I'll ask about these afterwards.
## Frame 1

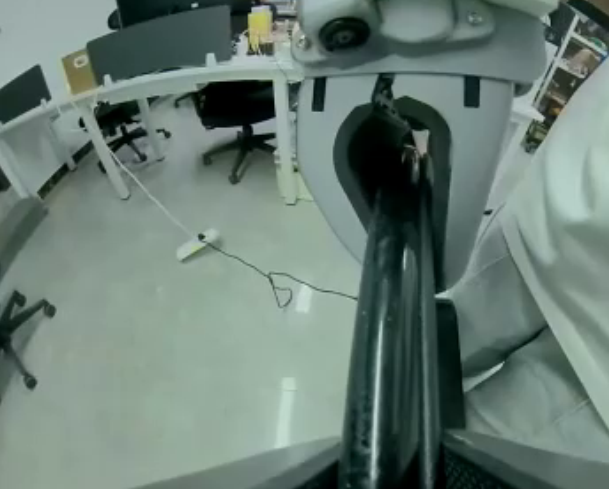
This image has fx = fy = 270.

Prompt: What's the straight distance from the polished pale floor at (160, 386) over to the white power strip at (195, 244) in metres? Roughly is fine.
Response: About 0.7 m.

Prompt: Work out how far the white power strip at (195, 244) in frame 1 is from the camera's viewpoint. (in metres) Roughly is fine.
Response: About 1.5 m.

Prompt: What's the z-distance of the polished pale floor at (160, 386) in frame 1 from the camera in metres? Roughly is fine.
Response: 1.0 m.

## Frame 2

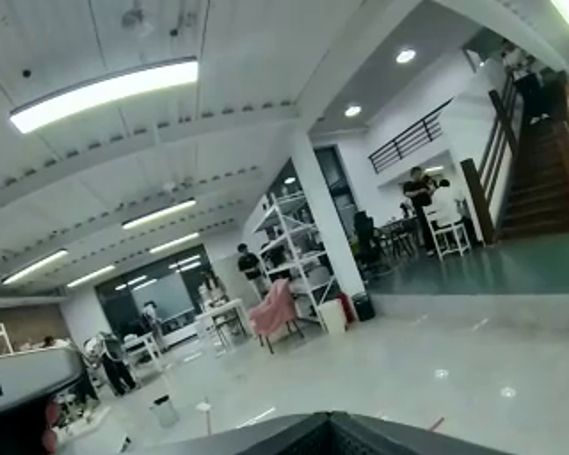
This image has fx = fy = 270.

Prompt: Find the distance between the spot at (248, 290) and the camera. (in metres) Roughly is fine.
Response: I'd say 4.9 m.

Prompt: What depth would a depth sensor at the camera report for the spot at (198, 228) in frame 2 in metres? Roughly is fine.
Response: About 5.0 m from the camera.

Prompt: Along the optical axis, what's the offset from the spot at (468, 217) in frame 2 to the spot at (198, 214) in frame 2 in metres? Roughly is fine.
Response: Approximately 1.6 m.

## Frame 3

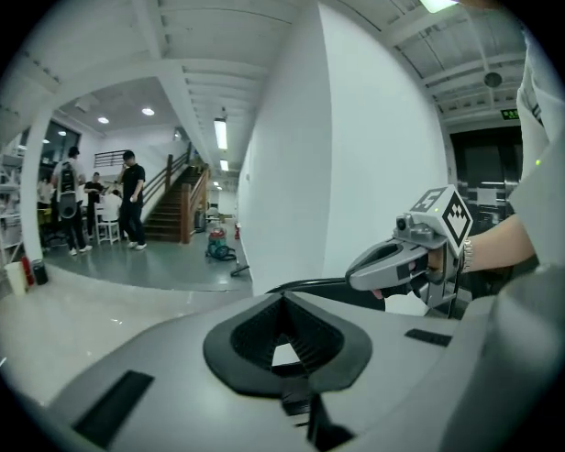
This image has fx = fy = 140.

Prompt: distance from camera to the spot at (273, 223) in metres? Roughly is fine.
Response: The camera is 0.7 m from the spot at (273, 223).

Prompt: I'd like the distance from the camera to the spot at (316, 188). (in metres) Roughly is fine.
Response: 0.4 m.

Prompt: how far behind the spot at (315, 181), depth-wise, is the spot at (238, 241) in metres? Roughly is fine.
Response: Roughly 2.8 m.

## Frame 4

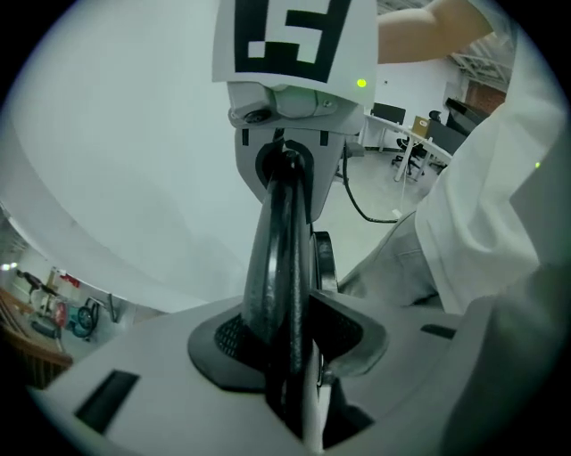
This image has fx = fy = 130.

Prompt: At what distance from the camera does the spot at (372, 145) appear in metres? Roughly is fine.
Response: Depth: 2.3 m.

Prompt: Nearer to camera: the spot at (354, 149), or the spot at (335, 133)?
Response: Going with the spot at (335, 133).

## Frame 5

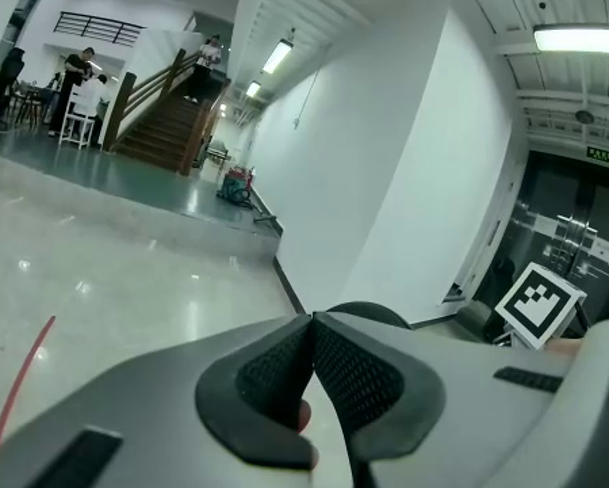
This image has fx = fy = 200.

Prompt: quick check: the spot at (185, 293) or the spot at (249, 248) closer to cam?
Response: The spot at (185, 293).

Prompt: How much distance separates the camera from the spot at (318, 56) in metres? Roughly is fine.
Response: I'd estimate 2.4 m.

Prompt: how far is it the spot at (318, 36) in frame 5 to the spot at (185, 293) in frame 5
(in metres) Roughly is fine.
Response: Roughly 3.3 m in a straight line.

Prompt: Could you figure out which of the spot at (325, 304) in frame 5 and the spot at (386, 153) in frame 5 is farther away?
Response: It would be the spot at (325, 304) in frame 5.

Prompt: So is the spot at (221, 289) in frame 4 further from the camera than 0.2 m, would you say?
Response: yep

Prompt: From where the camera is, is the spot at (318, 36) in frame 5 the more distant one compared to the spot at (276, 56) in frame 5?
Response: nope

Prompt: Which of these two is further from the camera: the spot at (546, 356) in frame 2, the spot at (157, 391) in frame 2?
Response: I think the spot at (157, 391) in frame 2.

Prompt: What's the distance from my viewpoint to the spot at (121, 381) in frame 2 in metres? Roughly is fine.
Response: Close to 4.0 m.

